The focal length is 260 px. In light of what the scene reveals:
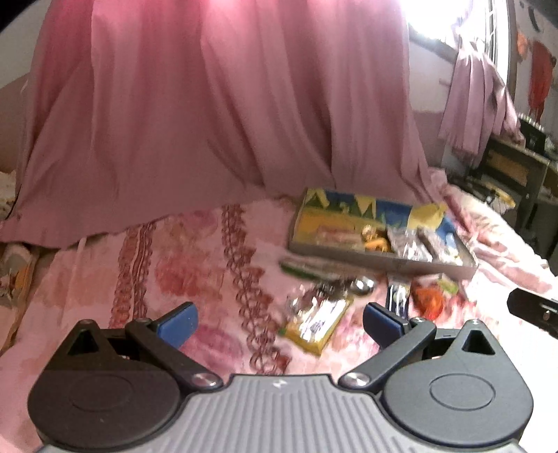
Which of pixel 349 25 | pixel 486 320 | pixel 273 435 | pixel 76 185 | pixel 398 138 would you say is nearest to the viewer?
pixel 273 435

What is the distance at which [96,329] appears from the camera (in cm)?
7.5

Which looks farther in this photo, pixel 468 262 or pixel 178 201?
pixel 178 201

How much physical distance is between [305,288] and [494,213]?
23.50 inches

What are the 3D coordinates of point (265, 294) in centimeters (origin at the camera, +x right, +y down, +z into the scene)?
(-2.1, 7.2, 35.2)

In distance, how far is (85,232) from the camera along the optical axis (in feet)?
1.211

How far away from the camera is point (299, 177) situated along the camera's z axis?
66.6cm

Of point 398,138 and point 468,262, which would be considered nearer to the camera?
point 468,262

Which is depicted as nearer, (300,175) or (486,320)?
(486,320)

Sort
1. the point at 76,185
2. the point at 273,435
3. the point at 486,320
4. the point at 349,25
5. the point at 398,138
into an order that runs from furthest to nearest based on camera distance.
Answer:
the point at 398,138, the point at 349,25, the point at 76,185, the point at 486,320, the point at 273,435

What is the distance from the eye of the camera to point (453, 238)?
475 millimetres

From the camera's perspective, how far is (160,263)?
0.369 m

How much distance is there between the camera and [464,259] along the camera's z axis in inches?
16.52

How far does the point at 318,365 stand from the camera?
0.273m

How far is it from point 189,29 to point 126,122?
9.81 inches

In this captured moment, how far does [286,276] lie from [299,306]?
67mm

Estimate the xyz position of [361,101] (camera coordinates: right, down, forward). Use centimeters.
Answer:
(22.5, -39.5, 62.0)

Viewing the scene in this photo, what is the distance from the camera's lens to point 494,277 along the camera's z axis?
16.56 inches

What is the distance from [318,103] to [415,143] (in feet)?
0.990

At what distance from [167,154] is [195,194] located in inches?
4.85

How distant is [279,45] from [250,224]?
435mm

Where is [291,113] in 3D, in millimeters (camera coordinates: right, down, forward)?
(26, -318, 579)

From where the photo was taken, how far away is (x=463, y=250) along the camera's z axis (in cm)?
43.2
